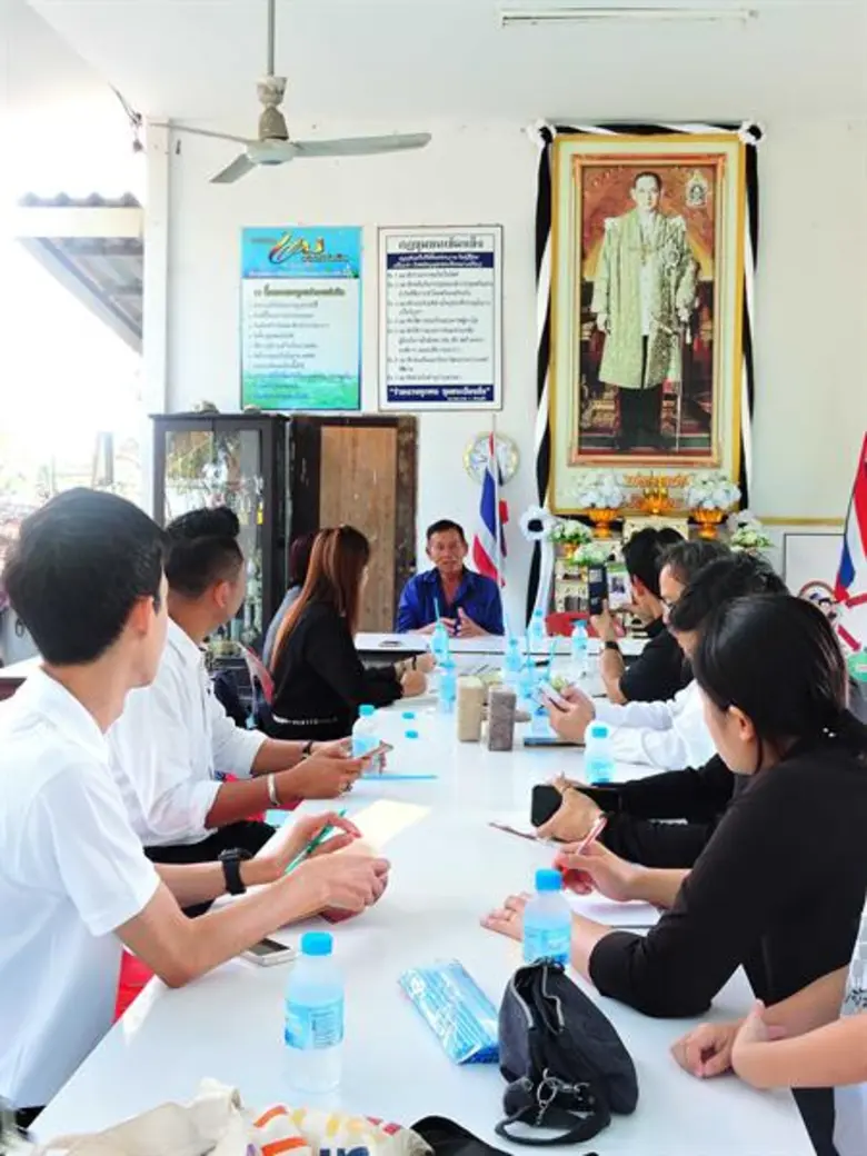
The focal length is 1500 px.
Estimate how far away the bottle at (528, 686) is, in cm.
409.7
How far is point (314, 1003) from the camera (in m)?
1.518
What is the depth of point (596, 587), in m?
4.345
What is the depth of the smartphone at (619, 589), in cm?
428.0
